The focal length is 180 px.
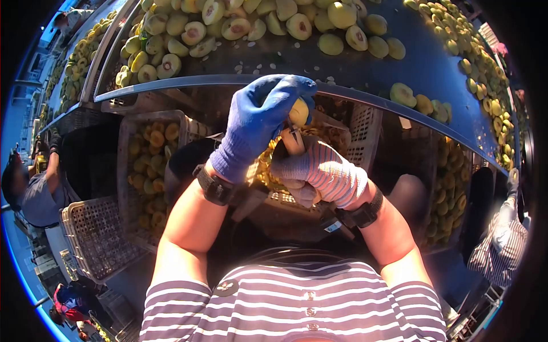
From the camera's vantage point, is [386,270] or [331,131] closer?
[386,270]

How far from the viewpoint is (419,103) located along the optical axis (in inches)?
10.00

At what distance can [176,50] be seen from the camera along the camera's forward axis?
302mm

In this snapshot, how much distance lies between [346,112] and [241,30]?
0.57 meters

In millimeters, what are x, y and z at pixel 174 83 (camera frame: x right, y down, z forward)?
(-205, -196, 309)

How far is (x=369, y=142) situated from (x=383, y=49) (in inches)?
10.82

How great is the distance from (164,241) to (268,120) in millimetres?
242

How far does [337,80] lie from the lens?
310 millimetres

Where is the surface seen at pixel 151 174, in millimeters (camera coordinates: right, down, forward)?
(-455, 9, 576)

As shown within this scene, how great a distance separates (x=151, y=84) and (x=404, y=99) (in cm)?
56.3

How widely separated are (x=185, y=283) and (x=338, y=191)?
9.25 inches

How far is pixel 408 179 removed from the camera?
267mm

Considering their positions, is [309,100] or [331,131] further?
[331,131]

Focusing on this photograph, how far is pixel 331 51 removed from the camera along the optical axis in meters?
0.30

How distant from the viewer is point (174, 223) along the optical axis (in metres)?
0.23

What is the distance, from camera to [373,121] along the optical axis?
0.45m

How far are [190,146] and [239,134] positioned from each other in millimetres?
178

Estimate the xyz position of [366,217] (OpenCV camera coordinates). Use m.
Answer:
(0.143, 0.066, 0.221)

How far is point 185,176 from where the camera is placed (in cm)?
28.5

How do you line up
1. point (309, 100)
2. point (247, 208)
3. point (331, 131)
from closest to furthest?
point (309, 100)
point (247, 208)
point (331, 131)

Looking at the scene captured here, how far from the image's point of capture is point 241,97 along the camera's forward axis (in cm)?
18.5

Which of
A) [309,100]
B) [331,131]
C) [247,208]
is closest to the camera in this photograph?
[309,100]

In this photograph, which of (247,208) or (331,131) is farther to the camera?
(331,131)
